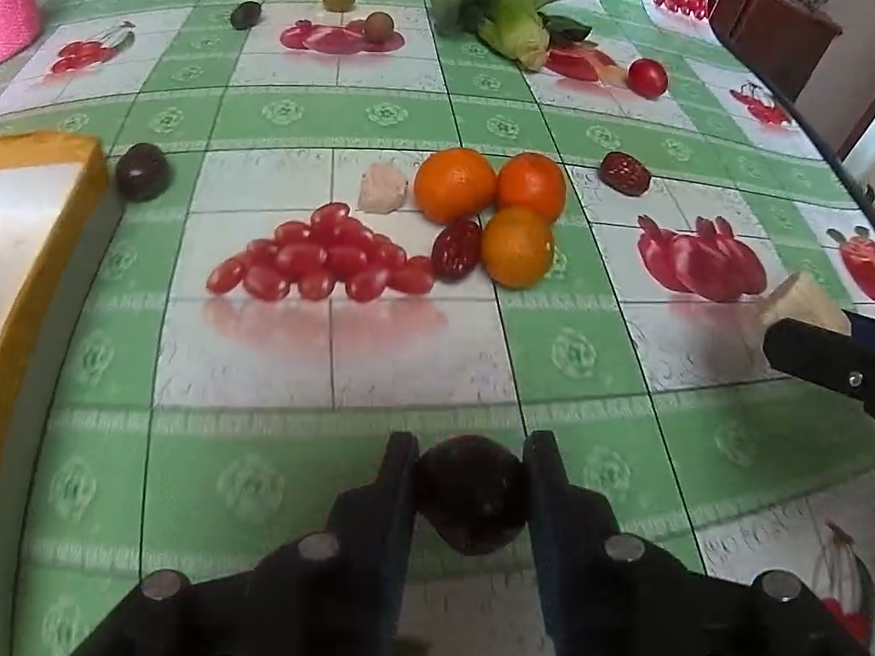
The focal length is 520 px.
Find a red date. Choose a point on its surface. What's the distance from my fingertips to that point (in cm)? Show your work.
Where the fingertips would meet: at (467, 448), depth ≈ 13.1 cm
Red date: at (458, 250), depth ≈ 20.9 cm
Ahead = object depth - fingertip depth = 20.9 - 13.1 = 7.8 cm
Right of the fingertips ≈ -0.4 cm
Down from the fingertips ≈ -6.0 cm
Straight-line distance = sqrt(ahead^2 + right^2 + down^2) = sqrt(7.8^2 + (-0.4)^2 + (-6.0)^2) = 9.8 cm
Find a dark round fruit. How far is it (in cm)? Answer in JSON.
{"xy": [473, 505], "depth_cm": 10.4}
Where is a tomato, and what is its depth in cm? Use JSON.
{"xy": [646, 77], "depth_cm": 34.8}
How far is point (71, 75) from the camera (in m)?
0.26
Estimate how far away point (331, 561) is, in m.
0.07
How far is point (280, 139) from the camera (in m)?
0.25
